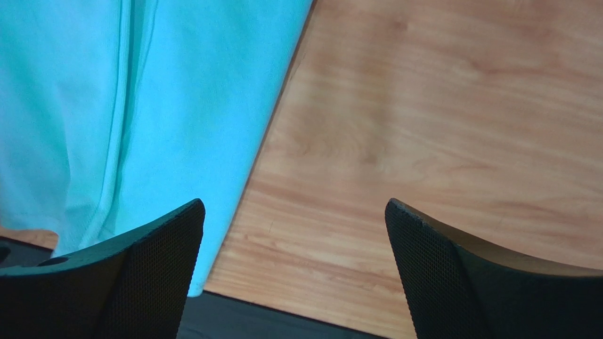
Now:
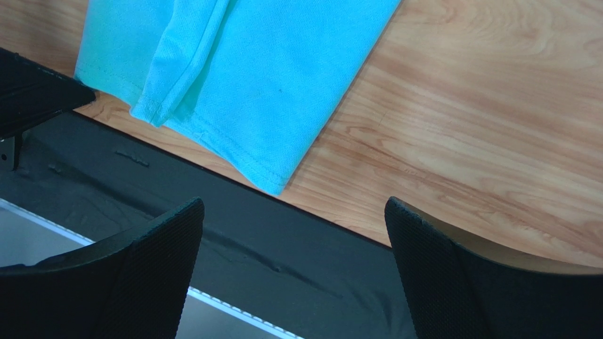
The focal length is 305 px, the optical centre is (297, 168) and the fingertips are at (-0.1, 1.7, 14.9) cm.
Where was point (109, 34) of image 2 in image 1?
[22, 184]
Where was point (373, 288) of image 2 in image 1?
out of view
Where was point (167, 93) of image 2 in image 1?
[84, 232]
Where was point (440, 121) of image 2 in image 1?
[317, 225]
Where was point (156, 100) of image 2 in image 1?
[76, 237]
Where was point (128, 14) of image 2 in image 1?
[35, 169]
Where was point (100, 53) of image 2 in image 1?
[21, 202]
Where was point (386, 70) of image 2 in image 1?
[265, 192]
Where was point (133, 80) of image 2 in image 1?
[55, 216]
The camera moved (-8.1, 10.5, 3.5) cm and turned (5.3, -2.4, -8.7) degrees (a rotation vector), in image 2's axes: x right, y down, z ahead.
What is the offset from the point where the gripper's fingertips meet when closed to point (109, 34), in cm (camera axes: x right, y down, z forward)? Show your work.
In image 1: (22, 184)
Lens distortion: small
Without the rotation = (22, 184) rotated by (-5.3, 2.4, 8.7) degrees = (42, 172)
Disparity in y = 172 - 34 = 138 px
Pixels from centre = 172 - 168 = 4 px
Depth = (focal length × move down - pixels from centre × move ahead) / disparity = (305 × 10.5 - 4 × 3.5) / 138 = (3202.5 - 14) / 138 = 3188.5 / 138 = 23.1 cm
Right of the camera ≈ -14.5 cm
Down from the camera ≈ -10.3 cm
From the fingertips = (right, down, depth) - fingertips = (-14.5, -10.3, 23.1) - (-0.1, 1.7, 14.9) = (-14.4, -12.0, 8.2) cm
Between the fingers? no
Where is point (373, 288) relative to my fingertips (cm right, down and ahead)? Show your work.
In image 1: out of view, so can't triangulate
Estimated depth ≈ 25.1 cm
Right of the camera = (x - centre x) × depth / focal length = (373 - 297) × 25.1 / 305 = 6.3 cm
Down from the camera = (y - centre y) × depth / focal length = (288 - 168) × 25.1 / 305 = 9.9 cm
From the fingertips = (right, down, depth) - fingertips = (6.3, 9.9, 25.1) - (-0.1, 1.7, 14.9) = (6.4, 8.2, 10.2) cm
Between the fingers? no
